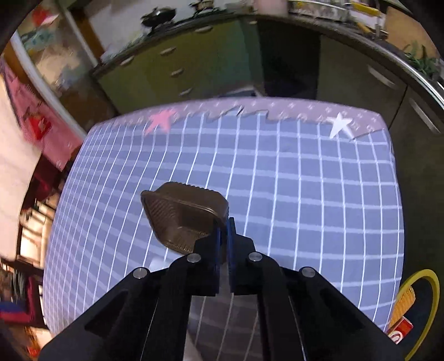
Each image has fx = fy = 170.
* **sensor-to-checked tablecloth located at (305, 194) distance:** 0.155 m
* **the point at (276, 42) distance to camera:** 0.704 m
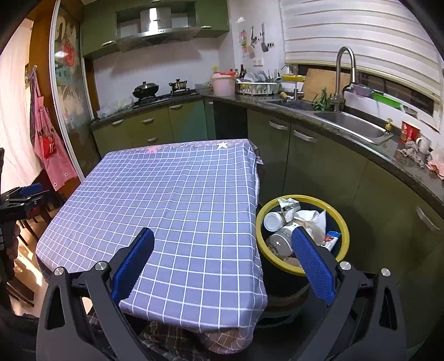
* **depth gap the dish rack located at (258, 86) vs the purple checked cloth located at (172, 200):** 0.861 m
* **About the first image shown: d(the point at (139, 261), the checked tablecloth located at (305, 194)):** 0.190 m
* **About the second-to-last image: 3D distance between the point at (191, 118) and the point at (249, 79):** 1.482 m
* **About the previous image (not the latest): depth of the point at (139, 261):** 0.161 m
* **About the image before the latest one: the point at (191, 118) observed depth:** 0.223 m
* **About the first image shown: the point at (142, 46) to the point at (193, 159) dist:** 1.326 m
